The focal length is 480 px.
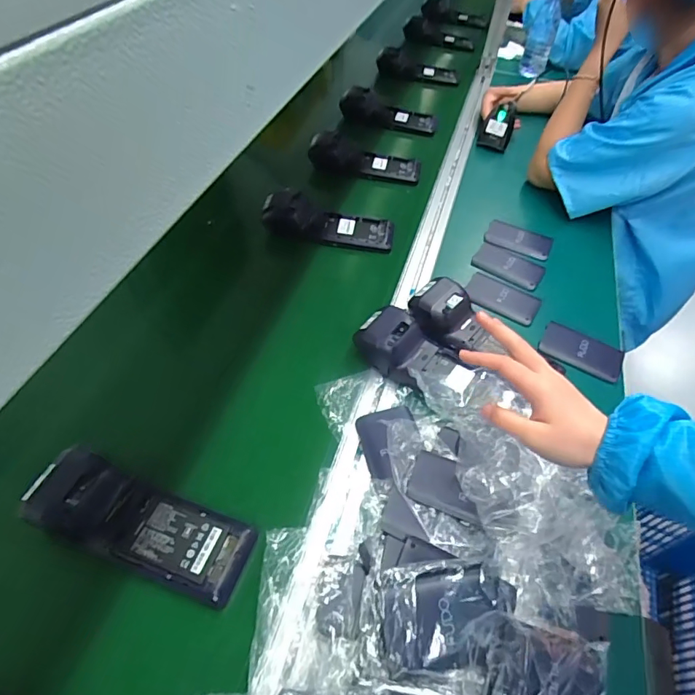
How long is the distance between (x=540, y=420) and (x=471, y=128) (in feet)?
2.97

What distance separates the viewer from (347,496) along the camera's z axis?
0.54 meters

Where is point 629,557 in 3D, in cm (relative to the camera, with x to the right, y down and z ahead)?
(29.5, 22.1, 50.4)

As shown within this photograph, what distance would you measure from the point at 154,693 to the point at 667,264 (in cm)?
104.8

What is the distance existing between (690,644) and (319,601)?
102.0 cm

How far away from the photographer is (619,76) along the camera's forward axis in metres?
0.95

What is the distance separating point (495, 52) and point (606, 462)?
4.833 feet

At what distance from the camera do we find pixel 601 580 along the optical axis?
19.13 inches

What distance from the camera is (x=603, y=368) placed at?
26.28 inches

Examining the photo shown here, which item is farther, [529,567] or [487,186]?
[487,186]

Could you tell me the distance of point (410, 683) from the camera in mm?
395

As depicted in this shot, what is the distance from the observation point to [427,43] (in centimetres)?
151.4

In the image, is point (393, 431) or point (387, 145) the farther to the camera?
point (387, 145)

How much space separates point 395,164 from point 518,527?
734mm

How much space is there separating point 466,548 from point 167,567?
288mm

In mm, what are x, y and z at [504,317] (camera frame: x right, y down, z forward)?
(236, -44, 721)

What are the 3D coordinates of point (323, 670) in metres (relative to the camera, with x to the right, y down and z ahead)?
(-0.021, 0.282, 0.419)

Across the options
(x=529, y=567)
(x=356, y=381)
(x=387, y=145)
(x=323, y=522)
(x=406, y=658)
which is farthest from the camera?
(x=387, y=145)

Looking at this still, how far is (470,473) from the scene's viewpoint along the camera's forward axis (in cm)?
51.1

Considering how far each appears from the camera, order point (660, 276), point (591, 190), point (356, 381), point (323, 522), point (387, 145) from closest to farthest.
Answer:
point (323, 522) → point (356, 381) → point (591, 190) → point (660, 276) → point (387, 145)

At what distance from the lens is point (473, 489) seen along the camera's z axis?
49.8cm

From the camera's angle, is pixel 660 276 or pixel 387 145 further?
pixel 387 145

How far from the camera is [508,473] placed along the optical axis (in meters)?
0.52
